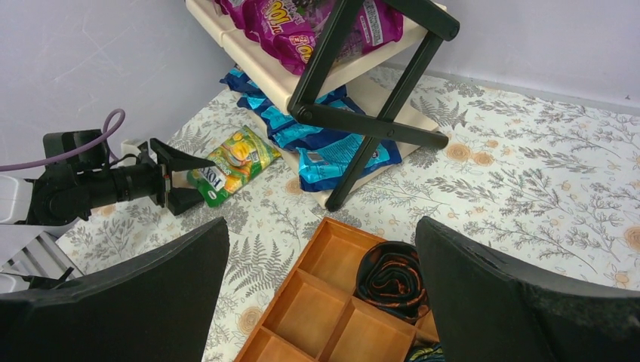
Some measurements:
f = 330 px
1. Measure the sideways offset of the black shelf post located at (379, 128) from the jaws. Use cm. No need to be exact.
right: 8 centimetres
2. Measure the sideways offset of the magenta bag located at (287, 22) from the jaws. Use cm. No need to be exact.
left: 4 centimetres
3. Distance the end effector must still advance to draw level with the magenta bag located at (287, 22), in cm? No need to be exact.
30 centimetres
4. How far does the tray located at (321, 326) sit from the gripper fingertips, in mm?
329 millimetres
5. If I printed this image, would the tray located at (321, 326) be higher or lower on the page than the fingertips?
lower
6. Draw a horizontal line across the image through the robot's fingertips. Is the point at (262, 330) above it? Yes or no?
no
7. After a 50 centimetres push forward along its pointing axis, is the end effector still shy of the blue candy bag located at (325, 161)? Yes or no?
no
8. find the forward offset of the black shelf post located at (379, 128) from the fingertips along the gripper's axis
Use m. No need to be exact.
0.26 metres
